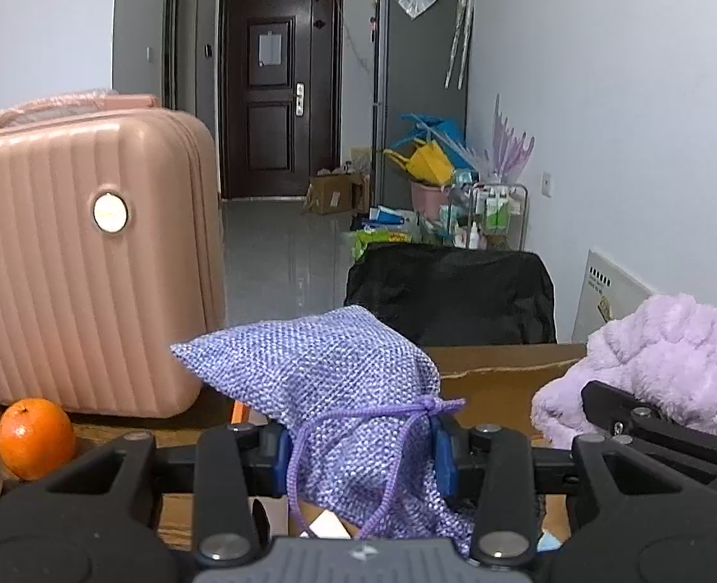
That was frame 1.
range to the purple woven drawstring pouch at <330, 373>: 0.13 meters
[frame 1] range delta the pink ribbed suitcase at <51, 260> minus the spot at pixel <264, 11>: -3.59 meters
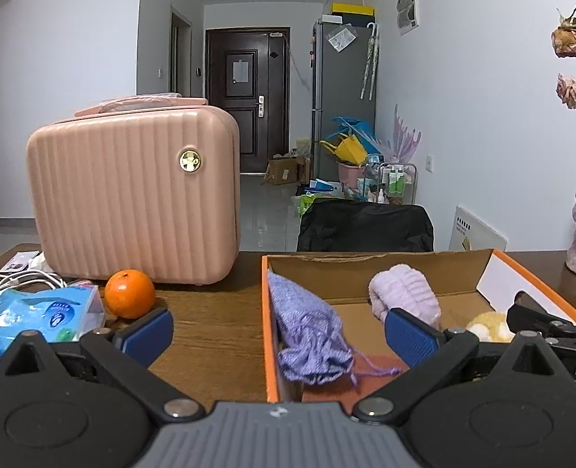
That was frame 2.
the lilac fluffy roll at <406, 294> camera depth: 0.34 meters
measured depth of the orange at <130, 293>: 0.35 meters
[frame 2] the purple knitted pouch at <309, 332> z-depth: 0.25 meters
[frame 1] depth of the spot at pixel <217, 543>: 0.06 meters
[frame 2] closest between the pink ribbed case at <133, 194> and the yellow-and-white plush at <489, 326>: the yellow-and-white plush
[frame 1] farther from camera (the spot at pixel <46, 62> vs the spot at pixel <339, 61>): the spot at pixel <339, 61>
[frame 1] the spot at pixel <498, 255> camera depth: 1.10 meters
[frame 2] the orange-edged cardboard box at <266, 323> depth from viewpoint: 0.26 meters
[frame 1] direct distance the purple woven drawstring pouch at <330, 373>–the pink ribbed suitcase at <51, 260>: 0.26 meters
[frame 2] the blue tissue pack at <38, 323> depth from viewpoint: 0.25 meters
